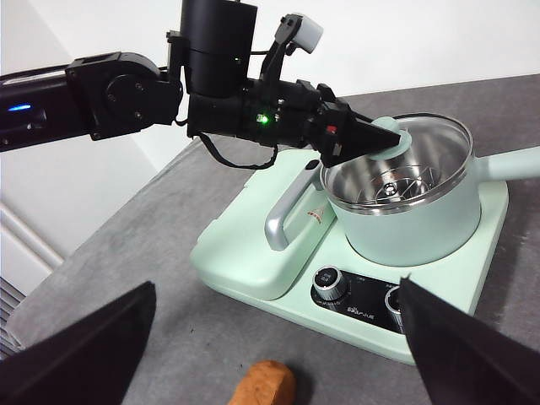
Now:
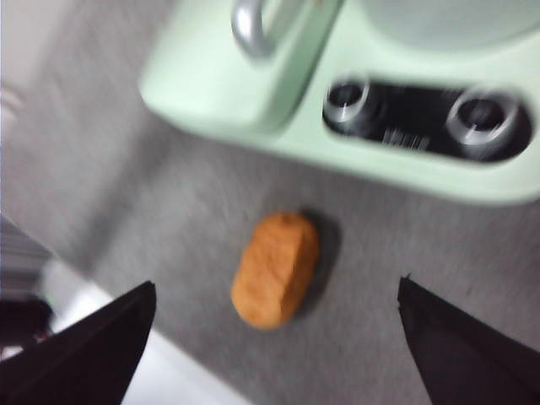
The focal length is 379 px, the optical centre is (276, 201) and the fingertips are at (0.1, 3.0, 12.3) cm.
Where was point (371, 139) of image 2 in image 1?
[339, 310]
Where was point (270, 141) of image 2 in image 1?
[273, 304]
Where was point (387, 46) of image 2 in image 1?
[355, 255]
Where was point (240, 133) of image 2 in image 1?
[253, 296]
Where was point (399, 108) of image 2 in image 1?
[357, 293]
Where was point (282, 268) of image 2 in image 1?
[265, 398]
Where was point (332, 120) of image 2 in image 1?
[316, 294]
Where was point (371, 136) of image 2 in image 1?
[339, 308]
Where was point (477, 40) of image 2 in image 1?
[405, 259]
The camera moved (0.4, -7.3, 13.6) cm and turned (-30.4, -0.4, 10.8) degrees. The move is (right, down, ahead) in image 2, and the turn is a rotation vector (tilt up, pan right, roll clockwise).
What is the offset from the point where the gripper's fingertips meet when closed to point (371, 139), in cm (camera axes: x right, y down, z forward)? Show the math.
In image 1: (339, 310)
Lens distortion: small
With the camera's turn undone = (339, 310) rotated by (30.4, 0.4, -10.8) degrees = (342, 91)
Disparity in y = 91 - 139 = -48 px
Pixels from centre = 91 - 201 = -110 px
Depth = (focal length * move down - pixels from centre * move ahead) / disparity = (379 * (-7.3) - (-110) * 13.6) / (-48) = (-2766.7 - (-1496)) / (-48) = -1270.7 / (-48) = 26.5 cm
Right of the camera = (x - centre x) * depth / focal length = (371 - 276) * 26.5 / 379 = 6.6 cm
Down from the camera = (y - centre y) * depth / focal length = (139 - 201) * 26.5 / 379 = -4.3 cm
From the fingertips = (right, down, depth) - fingertips = (6.6, -4.3, 26.5) - (0.1, 3.0, 12.3) = (6.5, -7.3, 14.2) cm
Would closing now pinch that exact spot? no
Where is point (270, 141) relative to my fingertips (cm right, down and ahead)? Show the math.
In image 1: (273, 304)
Lens distortion: small
With the camera's turn undone = (273, 304) rotated by (30.4, 0.4, -10.8) degrees = (276, 98)
Disparity in y = 98 - 141 = -43 px
Pixels from centre = 98 - 201 = -103 px
Depth = (focal length * move down - pixels from centre * move ahead) / disparity = (379 * (-7.3) - (-103) * 13.6) / (-43) = (-2766.7 - (-1400.8)) / (-43) = -1365.9 / (-43) = 31.8 cm
Right of the camera = (x - centre x) * depth / focal length = (270 - 276) * 31.8 / 379 = -0.5 cm
Down from the camera = (y - centre y) * depth / focal length = (141 - 201) * 31.8 / 379 = -5.0 cm
From the fingertips = (right, down, depth) - fingertips = (-0.5, -5.0, 31.8) - (0.1, 3.0, 12.3) = (-0.6, -8.0, 19.5) cm
Would closing now pinch that exact spot? no
